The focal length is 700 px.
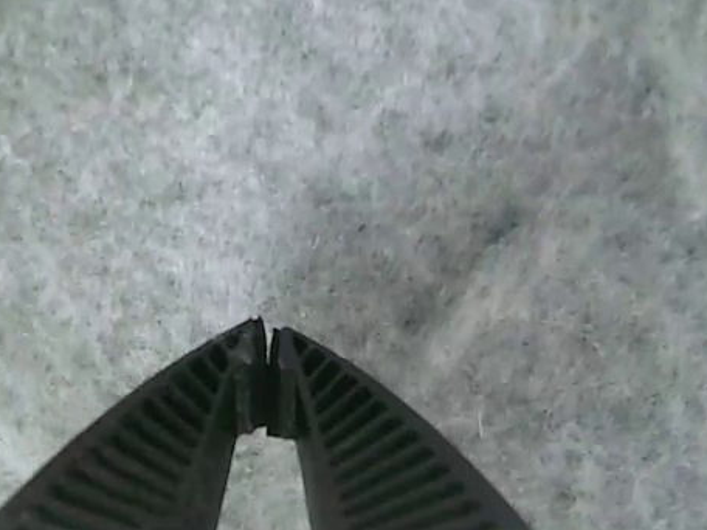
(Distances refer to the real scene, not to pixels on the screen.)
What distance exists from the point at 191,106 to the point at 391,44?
0.041m

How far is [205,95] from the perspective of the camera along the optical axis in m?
0.134

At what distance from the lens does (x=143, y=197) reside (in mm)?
136

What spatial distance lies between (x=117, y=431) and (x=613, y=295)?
10.4 centimetres

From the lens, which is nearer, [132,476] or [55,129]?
[132,476]

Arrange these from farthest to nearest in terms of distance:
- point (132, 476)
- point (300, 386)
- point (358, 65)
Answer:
1. point (358, 65)
2. point (300, 386)
3. point (132, 476)

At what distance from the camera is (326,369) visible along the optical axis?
118 millimetres

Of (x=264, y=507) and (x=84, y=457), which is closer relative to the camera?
(x=84, y=457)

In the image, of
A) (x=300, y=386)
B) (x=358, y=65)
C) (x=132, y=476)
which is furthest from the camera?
(x=358, y=65)

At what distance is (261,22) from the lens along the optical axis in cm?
13.3

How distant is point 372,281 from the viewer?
0.474ft

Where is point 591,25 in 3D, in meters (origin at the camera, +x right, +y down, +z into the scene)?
(0.048, -0.048, 0.141)

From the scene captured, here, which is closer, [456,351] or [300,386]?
[300,386]

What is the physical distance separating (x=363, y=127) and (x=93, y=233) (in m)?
0.057

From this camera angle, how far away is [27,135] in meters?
0.130

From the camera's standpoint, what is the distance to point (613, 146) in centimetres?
14.6

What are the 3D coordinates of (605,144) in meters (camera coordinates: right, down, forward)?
(0.052, -0.025, 0.146)

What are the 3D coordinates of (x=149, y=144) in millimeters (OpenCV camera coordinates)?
(-40, -23, 134)

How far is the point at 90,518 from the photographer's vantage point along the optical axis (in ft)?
0.277

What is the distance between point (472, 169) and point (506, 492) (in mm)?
70

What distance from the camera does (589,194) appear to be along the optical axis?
0.147 meters

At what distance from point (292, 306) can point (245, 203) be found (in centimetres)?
2.3

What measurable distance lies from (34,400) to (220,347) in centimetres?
4.7
